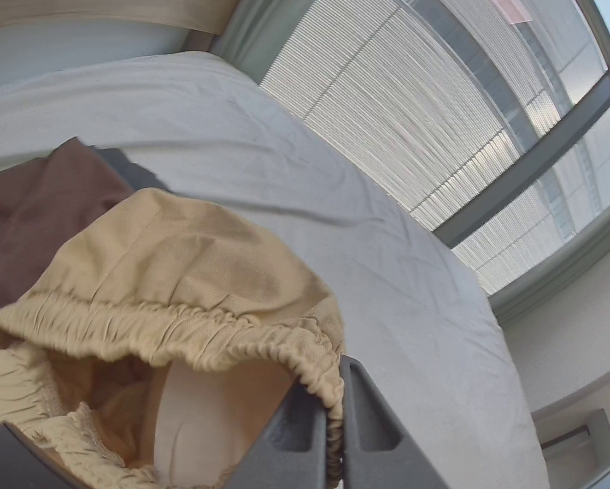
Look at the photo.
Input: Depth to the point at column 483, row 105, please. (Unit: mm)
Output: Somewhere near 898 millimeters.
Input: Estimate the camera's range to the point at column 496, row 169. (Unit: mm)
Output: The depth is 1095 millimeters.
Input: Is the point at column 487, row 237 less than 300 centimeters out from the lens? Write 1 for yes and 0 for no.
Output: 1
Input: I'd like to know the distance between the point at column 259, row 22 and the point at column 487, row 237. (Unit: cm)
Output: About 166.8 centimeters apart.
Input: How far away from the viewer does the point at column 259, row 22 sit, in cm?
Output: 70.9 centimeters from the camera.
